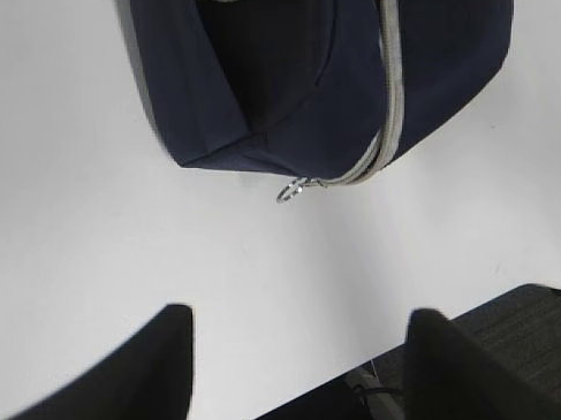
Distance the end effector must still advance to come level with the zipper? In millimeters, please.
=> Approximately 175 mm.
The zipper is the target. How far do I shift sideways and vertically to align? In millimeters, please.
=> Translate 45 mm to the right and 22 mm up.
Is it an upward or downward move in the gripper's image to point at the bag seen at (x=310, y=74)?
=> Go up.
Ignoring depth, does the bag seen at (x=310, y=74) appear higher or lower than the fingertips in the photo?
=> In the photo, the bag seen at (x=310, y=74) appears higher than the fingertips.
